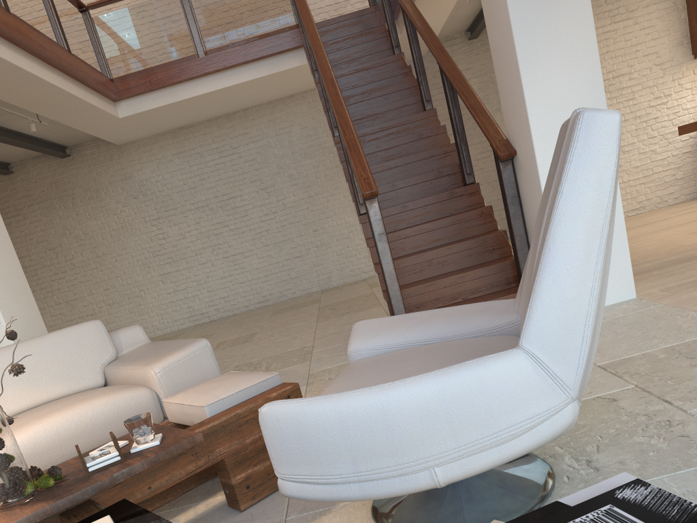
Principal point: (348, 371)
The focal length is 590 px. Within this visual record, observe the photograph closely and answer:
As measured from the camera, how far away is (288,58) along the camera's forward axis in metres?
7.30

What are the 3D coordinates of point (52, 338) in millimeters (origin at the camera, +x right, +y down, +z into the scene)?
(-1659, -191, 3329)

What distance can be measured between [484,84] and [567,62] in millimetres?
6038

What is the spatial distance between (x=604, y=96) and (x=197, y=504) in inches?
121

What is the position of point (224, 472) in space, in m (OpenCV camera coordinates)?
(-0.45, 0.37, 2.16)

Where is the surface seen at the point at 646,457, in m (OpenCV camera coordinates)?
(0.89, 0.26, 1.77)

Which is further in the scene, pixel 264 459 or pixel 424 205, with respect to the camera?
pixel 424 205

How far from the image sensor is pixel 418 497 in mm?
1811

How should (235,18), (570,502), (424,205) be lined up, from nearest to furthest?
1. (570,502)
2. (424,205)
3. (235,18)

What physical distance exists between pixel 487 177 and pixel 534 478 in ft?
10.2

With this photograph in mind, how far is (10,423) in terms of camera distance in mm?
1799

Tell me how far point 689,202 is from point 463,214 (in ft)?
15.0

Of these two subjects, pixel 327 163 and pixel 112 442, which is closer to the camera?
pixel 112 442

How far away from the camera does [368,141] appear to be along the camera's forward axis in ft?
18.3

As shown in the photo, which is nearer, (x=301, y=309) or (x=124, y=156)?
(x=301, y=309)

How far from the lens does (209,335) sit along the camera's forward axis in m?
7.69

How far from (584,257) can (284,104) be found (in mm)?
8382

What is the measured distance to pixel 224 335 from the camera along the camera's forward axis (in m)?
7.26

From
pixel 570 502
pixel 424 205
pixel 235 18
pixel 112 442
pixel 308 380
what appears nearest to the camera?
pixel 570 502

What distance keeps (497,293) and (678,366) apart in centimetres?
184

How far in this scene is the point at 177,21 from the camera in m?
7.15

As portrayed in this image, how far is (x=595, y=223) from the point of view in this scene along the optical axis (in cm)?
133

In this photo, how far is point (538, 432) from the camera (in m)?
1.38
